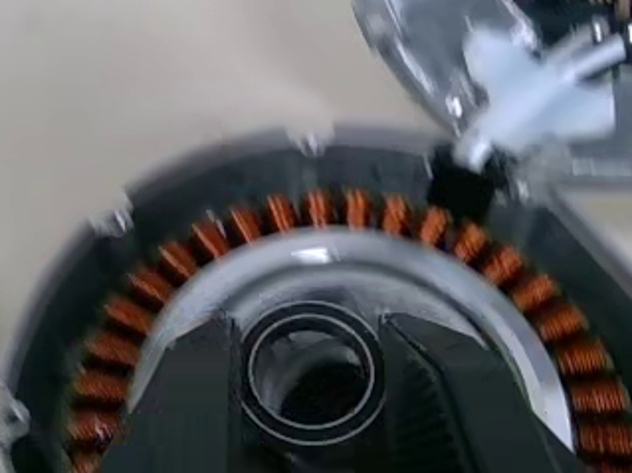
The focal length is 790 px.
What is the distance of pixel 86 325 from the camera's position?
0.351ft

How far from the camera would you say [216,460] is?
66 millimetres

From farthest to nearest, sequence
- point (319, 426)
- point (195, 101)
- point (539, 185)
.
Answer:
point (195, 101) → point (539, 185) → point (319, 426)

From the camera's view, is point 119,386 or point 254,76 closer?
point 119,386

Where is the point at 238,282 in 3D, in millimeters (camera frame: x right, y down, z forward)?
(-11, 6, 111)

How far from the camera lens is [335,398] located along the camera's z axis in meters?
0.106

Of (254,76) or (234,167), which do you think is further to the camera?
(254,76)

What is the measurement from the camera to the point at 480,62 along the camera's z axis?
114 millimetres

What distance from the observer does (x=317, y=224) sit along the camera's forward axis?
120 mm

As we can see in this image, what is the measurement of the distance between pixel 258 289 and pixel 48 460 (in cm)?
3.6

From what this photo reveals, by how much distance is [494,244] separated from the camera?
0.121 meters

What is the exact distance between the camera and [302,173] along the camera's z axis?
0.407 feet

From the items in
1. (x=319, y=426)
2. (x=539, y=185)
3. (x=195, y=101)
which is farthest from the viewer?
(x=195, y=101)

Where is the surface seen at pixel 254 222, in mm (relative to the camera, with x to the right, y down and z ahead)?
(-9, -2, 119)

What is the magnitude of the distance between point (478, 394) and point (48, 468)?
54 mm

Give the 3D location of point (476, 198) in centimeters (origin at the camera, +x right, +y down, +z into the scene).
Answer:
(2.4, -0.6, 12.3)

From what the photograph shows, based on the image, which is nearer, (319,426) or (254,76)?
(319,426)

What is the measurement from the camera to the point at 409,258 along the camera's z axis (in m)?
0.117

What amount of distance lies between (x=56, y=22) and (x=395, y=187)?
0.089m

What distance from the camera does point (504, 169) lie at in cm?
12.0

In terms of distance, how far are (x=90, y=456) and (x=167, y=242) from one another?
34 millimetres

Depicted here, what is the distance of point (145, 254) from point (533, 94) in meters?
0.059

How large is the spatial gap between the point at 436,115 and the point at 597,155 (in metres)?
0.023
